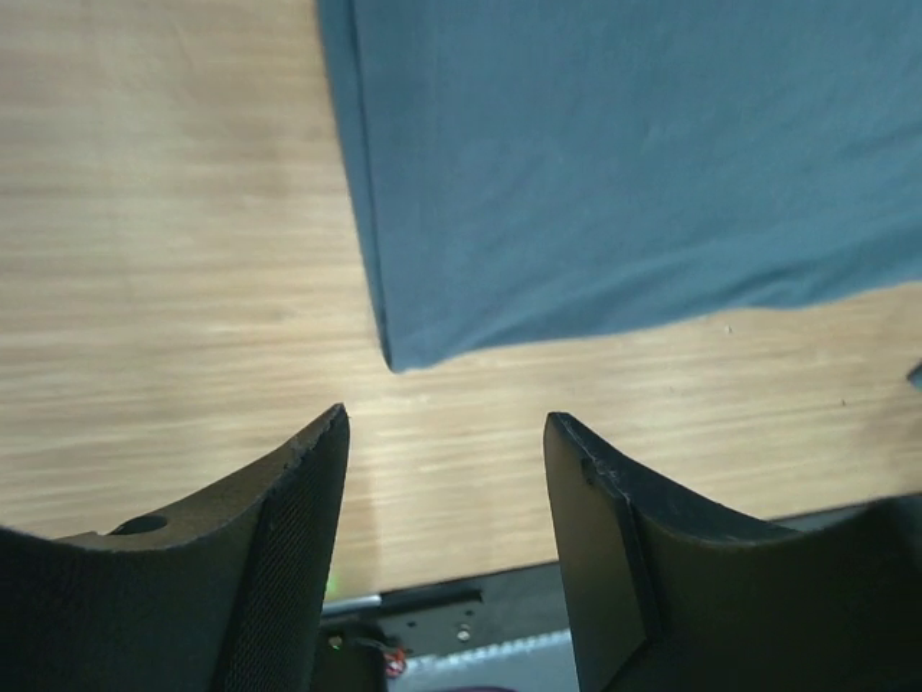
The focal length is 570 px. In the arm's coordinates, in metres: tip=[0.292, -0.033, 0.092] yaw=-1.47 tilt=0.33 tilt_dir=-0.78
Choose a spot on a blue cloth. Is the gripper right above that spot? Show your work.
Blue cloth: pixel (581, 166)
Going straight down, the gripper lands at: (394, 263)
Error right in the picture ≈ 0.070 m
Error up in the picture ≈ 0.031 m
Picture right, in the arm's axes = (cos(yaw), sin(yaw)) = (cos(-1.47), sin(-1.47)) = (0.101, -0.995)
Picture up, in the arm's axes = (-sin(yaw), cos(yaw)) = (0.995, 0.101)
Move = error right · picture right + error up · picture up = 0.070 · (0.101, -0.995) + 0.031 · (0.995, 0.101) = (0.038, -0.067) m
Target = tip + move = (0.292, -0.033) + (0.038, -0.067) = (0.330, -0.100) m
Length of the move = √(0.038² + (-0.067)²) = 0.077 m
Lined up (within 0.02 m)? 0.077 ≥ 0.02, so no
